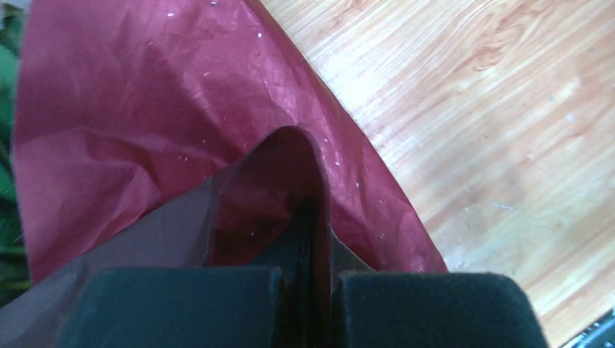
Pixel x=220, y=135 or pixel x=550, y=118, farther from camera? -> pixel x=550, y=118
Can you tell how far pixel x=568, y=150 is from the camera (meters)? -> 0.272
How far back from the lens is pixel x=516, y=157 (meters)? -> 0.261
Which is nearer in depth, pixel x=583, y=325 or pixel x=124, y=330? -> pixel x=124, y=330
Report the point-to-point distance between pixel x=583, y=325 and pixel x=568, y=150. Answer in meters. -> 0.241
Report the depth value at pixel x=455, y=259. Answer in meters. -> 0.279
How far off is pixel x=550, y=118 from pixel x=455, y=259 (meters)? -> 0.143
